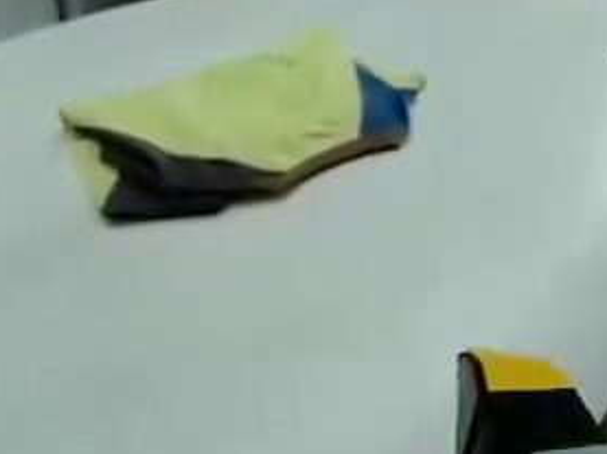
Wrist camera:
Query: Estimate the distance between the camera and the point at column 373, row 325. Report lengths in centimetres. Just the number.
Result: 24.4
Query: Estimate the distance between the camera and the point at column 489, row 404. Report lengths in centimetres. Just the number.
Result: 8.6
Query: Estimate the distance between the camera and the point at column 77, row 187. Report lengths in centimetres. Just the number.
Result: 35.4
Query: Estimate the distance between the camera and the point at column 605, row 231. Report lengths in centimetres. Just the number.
Result: 28.7
Query: Estimate the distance between the camera and the point at column 189, row 69. Report lengths in centimetres. Just the number.
Result: 56.3
Query: Estimate the distance between the camera and the point at column 548, row 292. Report lengths in centimetres. Just the number.
Result: 25.0
Query: For this image, determine the depth of the point at column 555, row 305. Report lengths in centimetres. Just the number.
Result: 24.3
Query: Determine the distance from the point at column 555, row 305 to the point at column 189, row 69. Report lengths in centimetres. Just the number.
Result: 50.3
